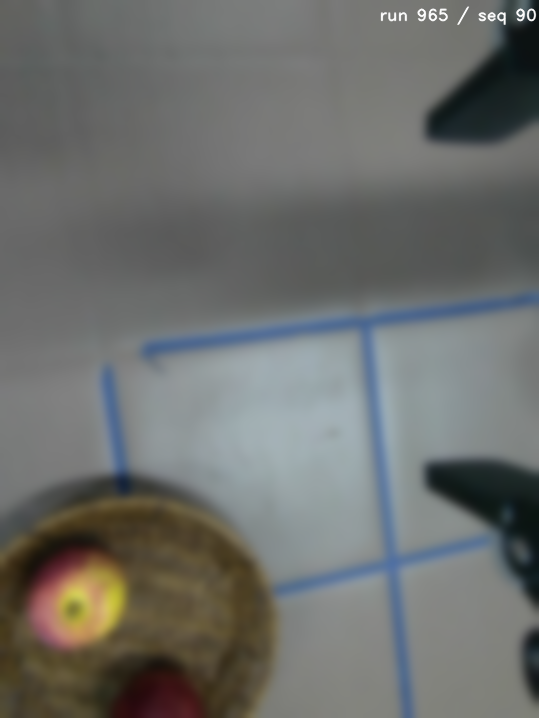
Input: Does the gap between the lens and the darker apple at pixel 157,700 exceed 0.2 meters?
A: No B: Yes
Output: B
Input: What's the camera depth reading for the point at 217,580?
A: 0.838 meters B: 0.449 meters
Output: B
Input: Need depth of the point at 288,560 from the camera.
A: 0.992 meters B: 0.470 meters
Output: B
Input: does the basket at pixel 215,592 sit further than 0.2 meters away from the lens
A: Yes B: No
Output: A
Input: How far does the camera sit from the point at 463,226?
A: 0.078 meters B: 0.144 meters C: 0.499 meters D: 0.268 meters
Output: C
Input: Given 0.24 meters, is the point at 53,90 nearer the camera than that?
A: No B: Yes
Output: A
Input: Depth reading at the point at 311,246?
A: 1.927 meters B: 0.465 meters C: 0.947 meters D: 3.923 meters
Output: B
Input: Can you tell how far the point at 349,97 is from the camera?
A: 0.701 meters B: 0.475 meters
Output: B
